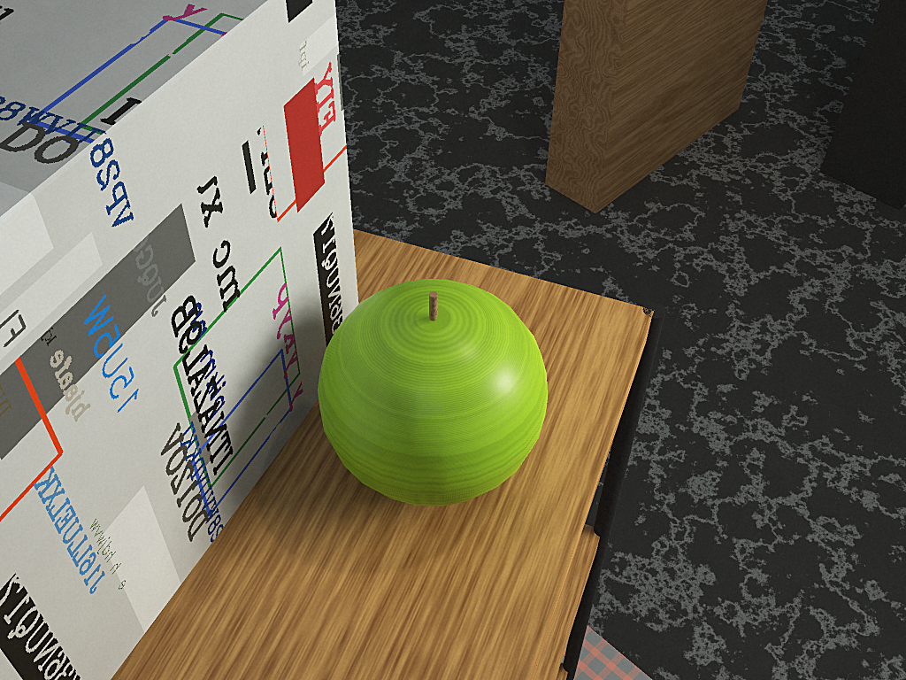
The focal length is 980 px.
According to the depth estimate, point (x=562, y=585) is 32.3 centimeters from the camera.
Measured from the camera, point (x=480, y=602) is 31.0 centimeters away.
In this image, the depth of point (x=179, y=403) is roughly 27.4 centimeters.
